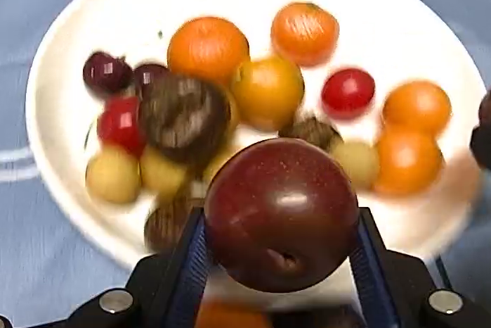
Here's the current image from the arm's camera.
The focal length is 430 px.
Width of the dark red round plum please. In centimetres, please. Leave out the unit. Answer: 3.8
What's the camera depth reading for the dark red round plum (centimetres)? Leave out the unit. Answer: 9.8
